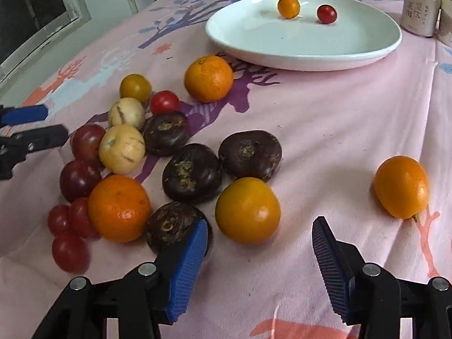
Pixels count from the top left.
width across the round orange-yellow fruit at 247,209 (meters):
0.037
farther one between the lone orange fruit at 401,186 and the white plate at 299,47:
white plate
farther from camera (the round orange-yellow fruit at 247,209 vs the drink can at 421,13):
drink can
